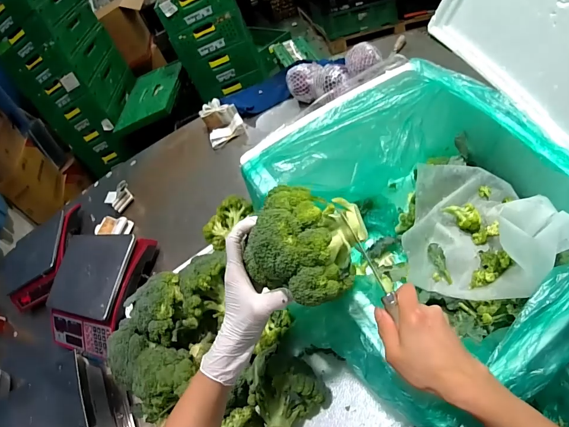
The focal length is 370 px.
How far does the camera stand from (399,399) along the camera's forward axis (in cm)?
36.1

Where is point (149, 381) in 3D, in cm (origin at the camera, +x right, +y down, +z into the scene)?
(-21.9, 25.1, 49.8)

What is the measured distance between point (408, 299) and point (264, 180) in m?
0.343

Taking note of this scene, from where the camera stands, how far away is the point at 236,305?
390 millimetres

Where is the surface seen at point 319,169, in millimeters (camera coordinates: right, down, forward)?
(59, -76, 623)

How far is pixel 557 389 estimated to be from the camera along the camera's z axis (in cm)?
85.1

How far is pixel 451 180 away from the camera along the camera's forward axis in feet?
1.910

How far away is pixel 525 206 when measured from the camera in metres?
0.413

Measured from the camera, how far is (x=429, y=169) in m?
0.596

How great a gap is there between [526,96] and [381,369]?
0.517 m

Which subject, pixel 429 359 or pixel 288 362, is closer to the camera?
pixel 429 359

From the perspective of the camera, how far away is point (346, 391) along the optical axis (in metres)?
0.565

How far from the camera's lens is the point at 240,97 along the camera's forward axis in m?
1.162

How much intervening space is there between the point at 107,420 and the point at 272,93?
1.005 m

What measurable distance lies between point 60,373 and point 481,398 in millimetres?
759

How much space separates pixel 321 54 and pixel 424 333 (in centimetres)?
231.1

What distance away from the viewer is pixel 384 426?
50.3 cm

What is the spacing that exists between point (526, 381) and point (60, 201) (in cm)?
223.5

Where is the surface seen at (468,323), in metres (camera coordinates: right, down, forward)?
(0.254, 0.151, 0.445)
